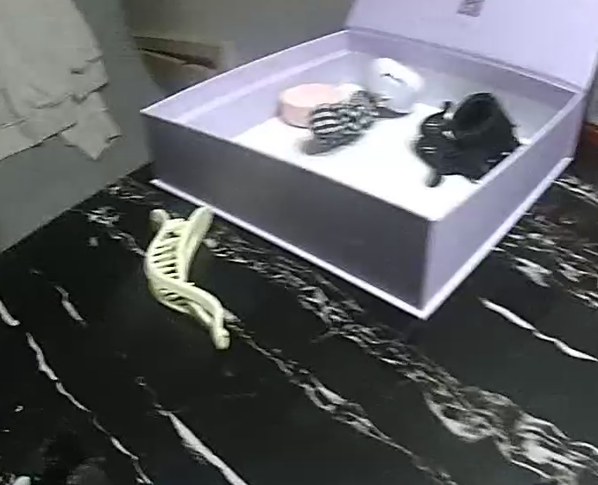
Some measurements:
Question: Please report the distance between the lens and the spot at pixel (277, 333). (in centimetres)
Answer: 25.5 centimetres

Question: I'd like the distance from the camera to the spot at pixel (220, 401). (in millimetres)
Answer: 225 millimetres

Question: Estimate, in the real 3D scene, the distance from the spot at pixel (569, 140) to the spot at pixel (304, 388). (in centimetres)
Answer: 27.2 centimetres

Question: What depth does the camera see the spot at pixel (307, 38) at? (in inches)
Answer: 32.4 inches

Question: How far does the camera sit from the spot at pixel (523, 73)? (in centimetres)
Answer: 36.9 centimetres

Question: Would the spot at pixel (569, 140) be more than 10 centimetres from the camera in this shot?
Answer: yes

